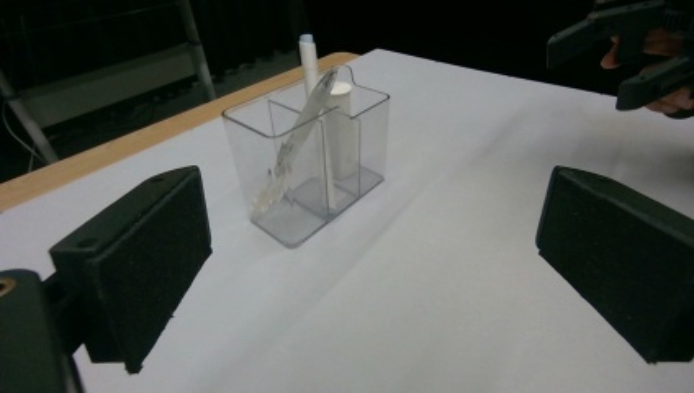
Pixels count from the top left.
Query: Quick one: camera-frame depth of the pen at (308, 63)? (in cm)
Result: Around 28.8 centimeters.
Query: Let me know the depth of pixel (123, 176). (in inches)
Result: Pixel (123, 176) sits about 14.8 inches away.
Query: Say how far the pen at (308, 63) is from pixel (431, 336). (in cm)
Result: Looks like 22.3 centimeters.
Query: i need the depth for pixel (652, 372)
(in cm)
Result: Its depth is about 20.3 centimeters.
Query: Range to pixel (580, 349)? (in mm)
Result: I'd say 214 millimeters.
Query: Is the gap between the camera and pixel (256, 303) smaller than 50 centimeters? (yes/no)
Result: Yes
